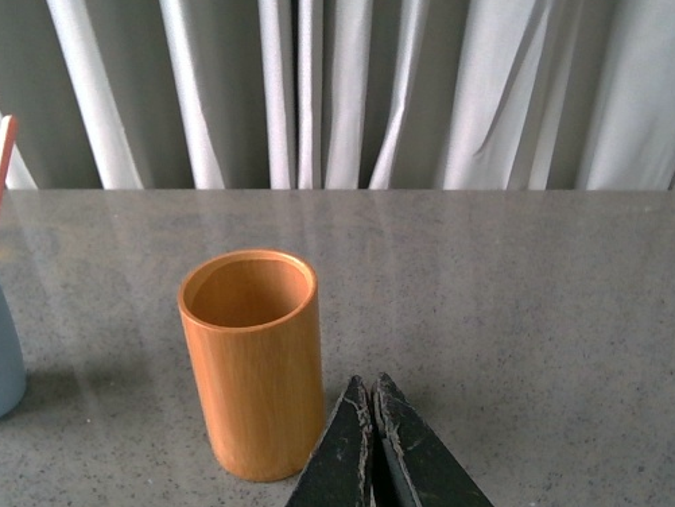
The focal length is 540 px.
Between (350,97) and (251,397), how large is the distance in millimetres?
429

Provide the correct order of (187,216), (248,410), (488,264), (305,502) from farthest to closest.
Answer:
(187,216) → (488,264) → (248,410) → (305,502)

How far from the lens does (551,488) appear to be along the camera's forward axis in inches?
13.39

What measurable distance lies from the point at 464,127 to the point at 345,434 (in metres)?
0.625

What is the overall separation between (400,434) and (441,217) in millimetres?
578

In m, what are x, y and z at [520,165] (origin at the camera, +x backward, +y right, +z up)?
(-0.680, 0.230, 0.111)

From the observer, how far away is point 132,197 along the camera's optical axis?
0.694m

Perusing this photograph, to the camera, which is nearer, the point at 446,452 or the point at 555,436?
the point at 446,452

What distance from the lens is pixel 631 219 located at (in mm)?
635

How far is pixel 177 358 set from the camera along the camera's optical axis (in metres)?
0.444

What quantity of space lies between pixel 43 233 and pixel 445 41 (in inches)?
20.50

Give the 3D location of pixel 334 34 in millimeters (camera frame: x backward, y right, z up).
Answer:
(-601, -3, 243)

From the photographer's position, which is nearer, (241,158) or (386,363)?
(386,363)

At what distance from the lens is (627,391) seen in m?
0.409

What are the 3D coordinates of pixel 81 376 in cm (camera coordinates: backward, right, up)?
(-42.4, -20.7, -10.0)

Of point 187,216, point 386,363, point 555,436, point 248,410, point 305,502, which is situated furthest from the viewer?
point 187,216

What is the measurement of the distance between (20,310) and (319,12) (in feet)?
1.414

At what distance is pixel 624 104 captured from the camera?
25.07 inches

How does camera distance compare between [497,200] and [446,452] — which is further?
[497,200]

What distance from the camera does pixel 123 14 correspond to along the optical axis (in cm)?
62.4

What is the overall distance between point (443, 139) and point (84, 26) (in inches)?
17.49

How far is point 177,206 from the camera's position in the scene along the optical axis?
672mm

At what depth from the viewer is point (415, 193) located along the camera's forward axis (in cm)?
69.8
